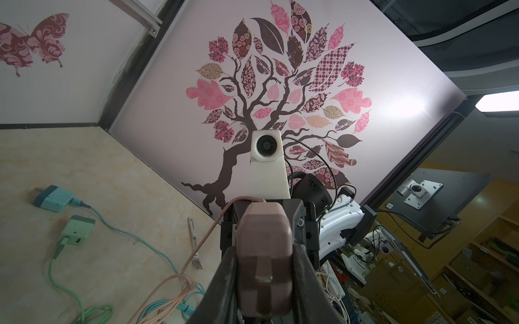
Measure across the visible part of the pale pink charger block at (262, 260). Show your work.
Physical size ≈ 2.4 cm
Opposite edges: (237, 260), (291, 260)
Size in pixels = 291 - 237 = 54 px
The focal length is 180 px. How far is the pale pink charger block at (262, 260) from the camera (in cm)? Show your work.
Distance = focal length × physical size / size in pixels = 180 × 2.4 / 54 = 8.0 cm
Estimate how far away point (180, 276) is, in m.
0.44
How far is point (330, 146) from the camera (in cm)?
71.3
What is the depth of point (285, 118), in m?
0.71
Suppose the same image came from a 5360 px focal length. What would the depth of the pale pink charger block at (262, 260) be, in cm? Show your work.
Distance = focal length × physical size / size in pixels = 5360 × 2.4 / 54 = 238.2 cm
